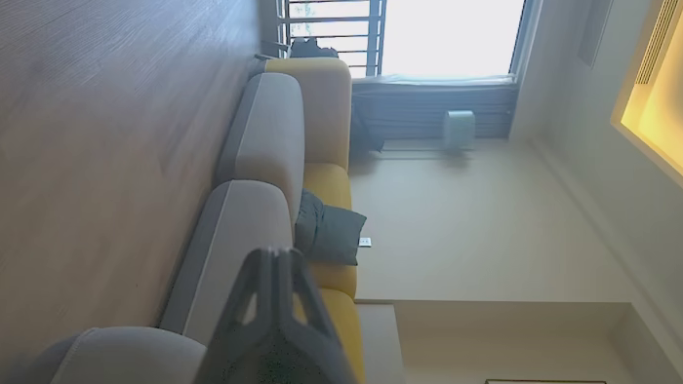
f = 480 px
depth reading for point (153,272) (meters): 1.29
depth at point (585,155) (meters): 3.28
depth to point (234,246) (meters): 1.49
closest to lens, point (68,88) or point (599,120): point (68,88)
point (628,151) z distance from camera (meters): 2.89
depth at point (500,191) (meters): 3.26
true distance point (500,191) to point (585,155) (meters): 0.60
